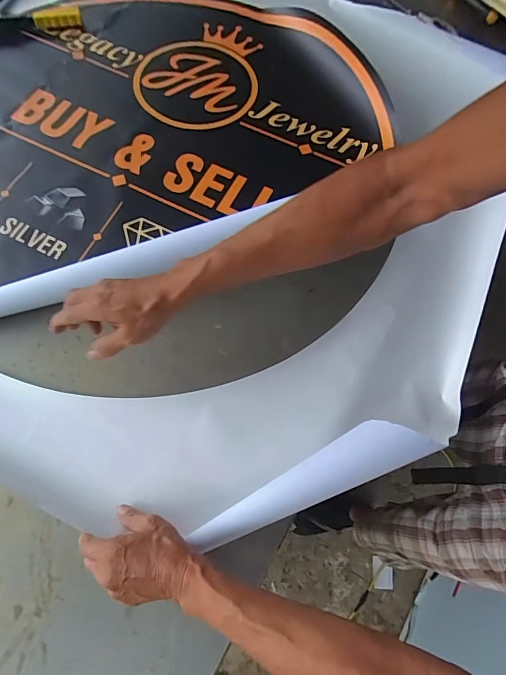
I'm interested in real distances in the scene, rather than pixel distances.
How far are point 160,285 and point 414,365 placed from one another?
1.267ft

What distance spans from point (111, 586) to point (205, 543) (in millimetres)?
106

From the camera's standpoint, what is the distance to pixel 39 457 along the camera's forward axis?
48.0 centimetres

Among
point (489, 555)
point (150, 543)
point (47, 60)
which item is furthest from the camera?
point (47, 60)

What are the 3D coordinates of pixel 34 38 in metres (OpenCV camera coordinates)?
(-0.423, -0.572, 0.777)

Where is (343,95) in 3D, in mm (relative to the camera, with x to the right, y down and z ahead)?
(167, -441, 751)

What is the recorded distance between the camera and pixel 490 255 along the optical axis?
1.781 ft

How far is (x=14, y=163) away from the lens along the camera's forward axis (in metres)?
0.665

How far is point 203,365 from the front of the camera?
1.892 feet

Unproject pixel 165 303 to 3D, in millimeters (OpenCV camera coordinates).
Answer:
(-92, -33, 404)

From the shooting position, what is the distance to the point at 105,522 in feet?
1.463

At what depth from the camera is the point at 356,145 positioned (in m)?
0.735

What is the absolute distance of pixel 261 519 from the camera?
43.6 cm

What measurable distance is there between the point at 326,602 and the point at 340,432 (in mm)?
848

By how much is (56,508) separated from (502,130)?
1.843 feet

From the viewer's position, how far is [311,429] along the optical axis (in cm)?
53.5

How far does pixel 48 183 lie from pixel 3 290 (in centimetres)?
22.7

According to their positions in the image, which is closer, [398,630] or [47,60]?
[47,60]

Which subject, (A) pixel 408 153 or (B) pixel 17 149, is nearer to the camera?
(A) pixel 408 153

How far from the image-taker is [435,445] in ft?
1.520

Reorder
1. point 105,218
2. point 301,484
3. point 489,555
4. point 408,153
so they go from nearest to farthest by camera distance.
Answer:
point 408,153
point 301,484
point 489,555
point 105,218

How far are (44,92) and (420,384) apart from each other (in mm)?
824

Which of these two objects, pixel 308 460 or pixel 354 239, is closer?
pixel 354 239
